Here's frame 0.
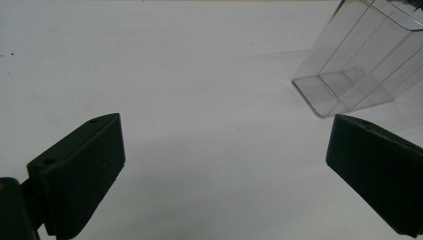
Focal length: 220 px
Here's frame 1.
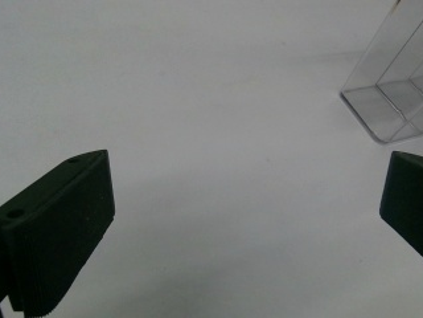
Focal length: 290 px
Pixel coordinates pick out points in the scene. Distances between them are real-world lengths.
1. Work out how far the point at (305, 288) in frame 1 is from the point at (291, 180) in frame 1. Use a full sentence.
distance from the point at (305, 288) in frame 1 to the point at (291, 180) in frame 1 is roughly 2.6 inches
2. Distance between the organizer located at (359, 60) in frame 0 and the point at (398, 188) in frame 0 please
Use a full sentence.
Measured point to point, the organizer located at (359, 60) in frame 0 and the point at (398, 188) in frame 0 are 6.3 inches apart.
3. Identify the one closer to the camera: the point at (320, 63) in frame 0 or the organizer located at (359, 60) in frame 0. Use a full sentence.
Between the point at (320, 63) in frame 0 and the organizer located at (359, 60) in frame 0, the one closer to the camera is the organizer located at (359, 60) in frame 0.
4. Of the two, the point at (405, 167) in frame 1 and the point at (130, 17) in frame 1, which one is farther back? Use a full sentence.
Between the point at (405, 167) in frame 1 and the point at (130, 17) in frame 1, the more distant from the lens is the point at (130, 17) in frame 1.
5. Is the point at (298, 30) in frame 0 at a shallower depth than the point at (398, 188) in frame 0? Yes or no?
No.
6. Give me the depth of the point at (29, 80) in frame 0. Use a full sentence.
The distance between the lens and the point at (29, 80) in frame 0 is 7.4 inches.
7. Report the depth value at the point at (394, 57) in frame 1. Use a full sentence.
Along the camera's viewing axis, the point at (394, 57) in frame 1 is 7.5 inches out.
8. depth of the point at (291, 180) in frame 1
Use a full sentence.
The z-distance from the camera to the point at (291, 180) in frame 1 is 7.2 inches.
